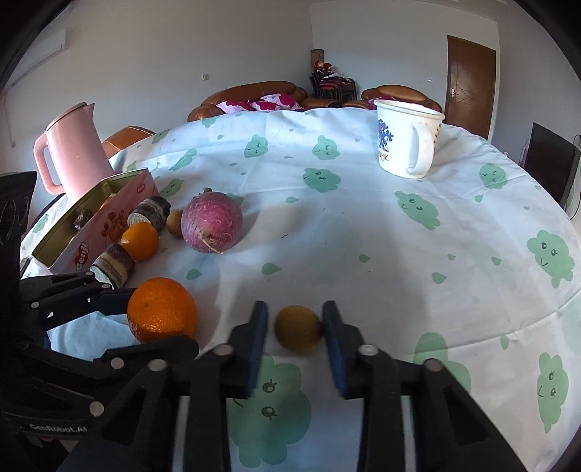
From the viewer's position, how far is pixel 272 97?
8.217 feet

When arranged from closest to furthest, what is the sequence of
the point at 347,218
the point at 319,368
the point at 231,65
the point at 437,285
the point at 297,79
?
the point at 319,368 → the point at 437,285 → the point at 347,218 → the point at 231,65 → the point at 297,79

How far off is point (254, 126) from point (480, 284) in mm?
417

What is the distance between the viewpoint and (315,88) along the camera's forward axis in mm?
3285

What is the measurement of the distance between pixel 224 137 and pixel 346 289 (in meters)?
0.377

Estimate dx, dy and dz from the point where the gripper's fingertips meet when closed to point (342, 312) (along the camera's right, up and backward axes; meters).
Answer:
(0.030, -0.003, -0.005)

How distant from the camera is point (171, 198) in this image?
10.52 inches

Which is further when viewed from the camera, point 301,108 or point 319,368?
point 301,108

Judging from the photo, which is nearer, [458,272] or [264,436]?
[264,436]

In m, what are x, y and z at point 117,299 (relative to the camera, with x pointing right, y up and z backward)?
(-0.119, -0.033, -0.114)

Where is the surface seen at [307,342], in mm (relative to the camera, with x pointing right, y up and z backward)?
(7, -47, -106)

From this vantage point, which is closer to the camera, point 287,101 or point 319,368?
point 319,368

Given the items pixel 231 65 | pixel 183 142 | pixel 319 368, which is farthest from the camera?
pixel 231 65

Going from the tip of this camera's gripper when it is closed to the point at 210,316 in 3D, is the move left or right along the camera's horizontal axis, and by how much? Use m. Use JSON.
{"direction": "left", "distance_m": 0.057}

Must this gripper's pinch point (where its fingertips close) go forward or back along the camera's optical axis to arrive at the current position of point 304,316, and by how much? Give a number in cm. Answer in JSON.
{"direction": "back", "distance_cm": 1.8}

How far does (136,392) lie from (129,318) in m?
0.073

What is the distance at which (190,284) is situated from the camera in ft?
0.521

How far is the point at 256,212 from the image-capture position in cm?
21.9

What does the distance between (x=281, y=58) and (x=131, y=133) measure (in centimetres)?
311.7

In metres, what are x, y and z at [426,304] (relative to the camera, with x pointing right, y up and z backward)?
(0.091, -0.037, -0.130)

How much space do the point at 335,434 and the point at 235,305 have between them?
4.02 inches

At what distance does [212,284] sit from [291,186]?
0.484 feet

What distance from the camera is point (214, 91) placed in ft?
7.461

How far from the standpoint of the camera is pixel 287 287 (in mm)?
151

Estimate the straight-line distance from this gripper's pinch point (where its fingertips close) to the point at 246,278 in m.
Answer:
0.049

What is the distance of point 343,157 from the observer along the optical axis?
31.7 centimetres

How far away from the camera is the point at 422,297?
134 millimetres
